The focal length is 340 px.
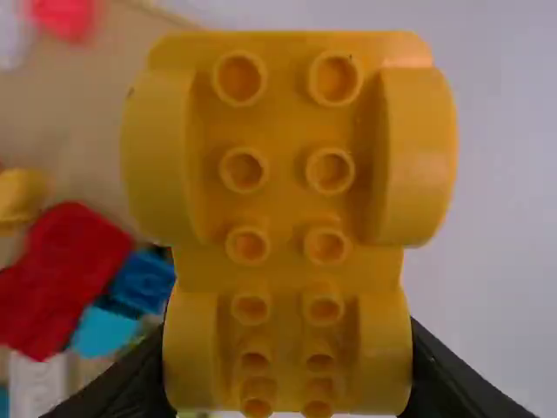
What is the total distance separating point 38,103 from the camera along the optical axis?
23.1 cm

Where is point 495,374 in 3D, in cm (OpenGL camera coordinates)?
(18.1, -13.9, -29.0)

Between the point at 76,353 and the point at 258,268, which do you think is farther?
the point at 76,353

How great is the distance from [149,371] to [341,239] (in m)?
0.049

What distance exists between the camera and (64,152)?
233mm

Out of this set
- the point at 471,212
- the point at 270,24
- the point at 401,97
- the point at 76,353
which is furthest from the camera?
the point at 471,212

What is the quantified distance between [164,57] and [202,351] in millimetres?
62

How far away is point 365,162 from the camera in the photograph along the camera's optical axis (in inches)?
2.62

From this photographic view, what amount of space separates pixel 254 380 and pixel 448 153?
5.4cm

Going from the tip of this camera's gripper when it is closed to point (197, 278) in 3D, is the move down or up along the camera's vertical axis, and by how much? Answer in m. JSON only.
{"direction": "up", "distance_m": 0.020}

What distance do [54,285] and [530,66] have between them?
1.328 ft

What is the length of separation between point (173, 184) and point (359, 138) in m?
0.036

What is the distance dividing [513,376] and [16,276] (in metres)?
0.387

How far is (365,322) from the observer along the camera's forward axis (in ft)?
0.247

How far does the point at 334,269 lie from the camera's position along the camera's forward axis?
7.5cm

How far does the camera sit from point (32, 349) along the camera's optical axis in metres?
0.205

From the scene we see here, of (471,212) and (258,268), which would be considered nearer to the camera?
(258,268)

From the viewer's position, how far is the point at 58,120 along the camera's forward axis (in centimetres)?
23.3

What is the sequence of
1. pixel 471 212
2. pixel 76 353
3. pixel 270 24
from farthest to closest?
pixel 471 212 > pixel 270 24 > pixel 76 353

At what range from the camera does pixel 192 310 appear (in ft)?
0.252

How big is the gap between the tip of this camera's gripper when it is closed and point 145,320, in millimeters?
182

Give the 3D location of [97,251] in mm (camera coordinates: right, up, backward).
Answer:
(-119, -25, -213)

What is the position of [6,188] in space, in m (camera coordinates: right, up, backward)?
(-0.167, 0.014, -0.201)

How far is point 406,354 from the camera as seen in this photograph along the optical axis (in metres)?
0.075

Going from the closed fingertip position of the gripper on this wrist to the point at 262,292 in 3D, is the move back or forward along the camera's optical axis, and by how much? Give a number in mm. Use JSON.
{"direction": "back", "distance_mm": 20}

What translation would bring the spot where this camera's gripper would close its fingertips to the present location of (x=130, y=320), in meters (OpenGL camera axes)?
(-0.099, -0.034, -0.118)

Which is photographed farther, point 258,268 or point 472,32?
point 472,32
